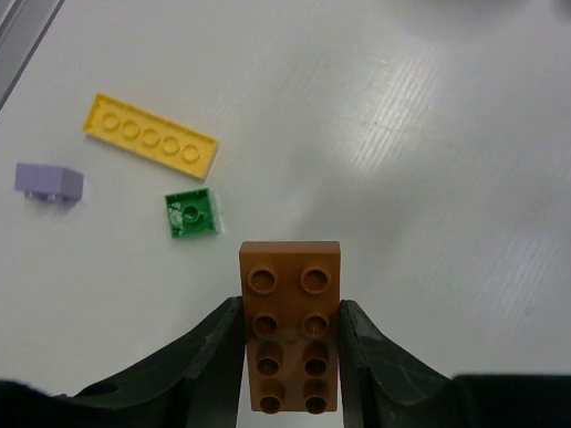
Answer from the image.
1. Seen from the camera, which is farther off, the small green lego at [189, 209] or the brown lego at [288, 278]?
The small green lego
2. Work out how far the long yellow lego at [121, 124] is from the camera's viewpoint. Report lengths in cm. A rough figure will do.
Approximately 32 centimetres
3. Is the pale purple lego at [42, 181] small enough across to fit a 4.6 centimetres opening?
Yes
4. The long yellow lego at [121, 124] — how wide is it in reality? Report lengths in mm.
Approximately 31 millimetres
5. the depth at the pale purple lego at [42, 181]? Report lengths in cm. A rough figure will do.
Approximately 29 centimetres
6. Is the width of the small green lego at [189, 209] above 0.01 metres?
Yes
